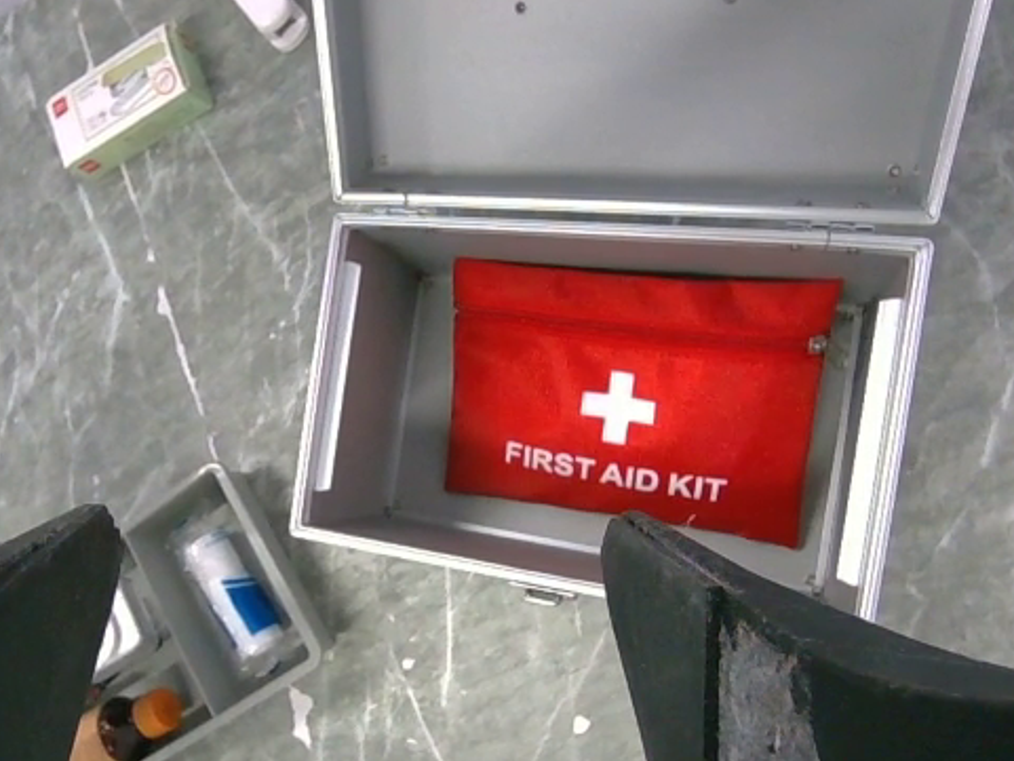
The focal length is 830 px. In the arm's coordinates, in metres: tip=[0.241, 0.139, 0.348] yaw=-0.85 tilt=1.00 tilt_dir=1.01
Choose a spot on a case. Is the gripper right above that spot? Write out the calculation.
Case: at (635, 100)
Going straight down, the gripper lands at: (619, 493)
Error right in the picture ≈ 0.020 m
Error up in the picture ≈ 0.173 m
Picture right, in the arm's axes = (cos(yaw), sin(yaw)) = (cos(-0.85), sin(-0.85)) = (0.660, -0.751)
Picture up, in the arm's axes = (-sin(yaw), cos(yaw)) = (0.751, 0.660)
Move = error right * picture right + error up * picture up = 0.020 * (0.660, -0.751) + 0.173 * (0.751, 0.660) = (0.143, 0.099) m
Target = tip + move = (0.241, 0.139) + (0.143, 0.099) = (0.384, 0.238) m
Length of the move = sqrt(0.143^2 + 0.099^2) = 0.174 m
Lined up (within 0.02 m)? 0.174 >= 0.02, so no
